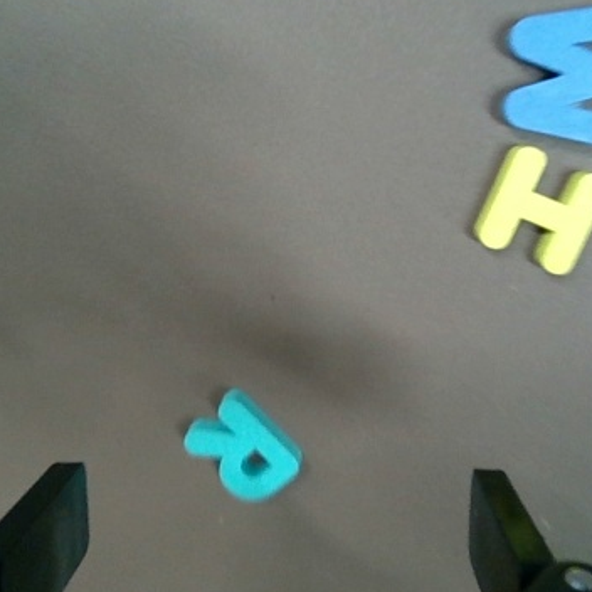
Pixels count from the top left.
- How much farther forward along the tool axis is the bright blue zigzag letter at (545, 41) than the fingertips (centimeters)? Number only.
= 2.9
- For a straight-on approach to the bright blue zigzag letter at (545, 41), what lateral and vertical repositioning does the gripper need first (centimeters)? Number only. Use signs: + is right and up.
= [7.3, 12.0]
